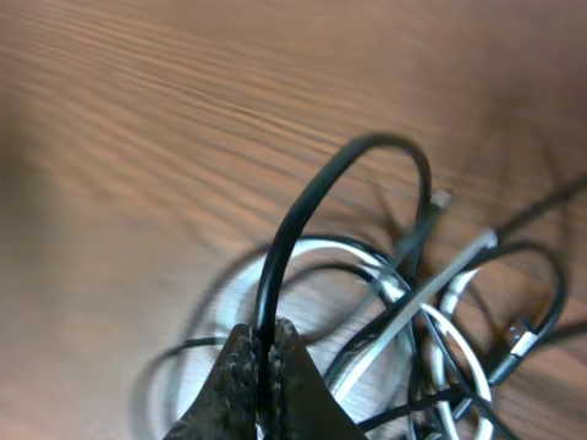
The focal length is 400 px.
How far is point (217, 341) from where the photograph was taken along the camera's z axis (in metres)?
0.244

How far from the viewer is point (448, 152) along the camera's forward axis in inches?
8.50

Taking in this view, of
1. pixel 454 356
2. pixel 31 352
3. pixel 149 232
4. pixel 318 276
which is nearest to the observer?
pixel 454 356

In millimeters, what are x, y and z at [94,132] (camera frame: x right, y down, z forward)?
(-149, -66, 282)

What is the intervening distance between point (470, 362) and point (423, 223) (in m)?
0.072

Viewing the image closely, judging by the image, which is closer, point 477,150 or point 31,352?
point 477,150

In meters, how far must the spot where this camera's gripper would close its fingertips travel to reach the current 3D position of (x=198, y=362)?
0.169

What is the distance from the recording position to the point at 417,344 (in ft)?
0.694

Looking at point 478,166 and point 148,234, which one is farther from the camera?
point 148,234

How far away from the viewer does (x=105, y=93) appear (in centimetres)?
28.2

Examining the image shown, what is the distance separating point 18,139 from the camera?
0.304 metres

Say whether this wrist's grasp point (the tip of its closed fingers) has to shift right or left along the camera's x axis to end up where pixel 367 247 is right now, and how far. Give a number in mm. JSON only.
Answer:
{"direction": "right", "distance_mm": 50}

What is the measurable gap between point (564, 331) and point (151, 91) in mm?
277

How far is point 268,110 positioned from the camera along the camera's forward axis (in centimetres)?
24.5

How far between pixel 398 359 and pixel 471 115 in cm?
13.3

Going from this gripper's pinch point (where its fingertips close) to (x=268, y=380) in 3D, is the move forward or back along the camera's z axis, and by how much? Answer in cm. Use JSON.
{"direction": "back", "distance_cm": 2.1}

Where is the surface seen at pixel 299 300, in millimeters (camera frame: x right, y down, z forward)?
(2, 46, 231)

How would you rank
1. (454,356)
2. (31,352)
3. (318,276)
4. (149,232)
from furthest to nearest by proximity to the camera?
(31,352) → (149,232) → (318,276) → (454,356)

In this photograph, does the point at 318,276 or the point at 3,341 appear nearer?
the point at 318,276

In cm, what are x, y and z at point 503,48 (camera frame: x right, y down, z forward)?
(10.6, -8.8, 21.2)

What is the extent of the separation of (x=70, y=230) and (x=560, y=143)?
30.9 centimetres

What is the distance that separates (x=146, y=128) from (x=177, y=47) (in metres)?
0.061

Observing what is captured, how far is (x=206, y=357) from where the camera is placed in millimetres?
245

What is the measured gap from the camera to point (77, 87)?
290mm

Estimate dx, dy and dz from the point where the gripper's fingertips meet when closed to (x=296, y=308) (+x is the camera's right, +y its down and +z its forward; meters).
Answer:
(0.011, 0.017, 0.137)

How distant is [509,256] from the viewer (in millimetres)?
205
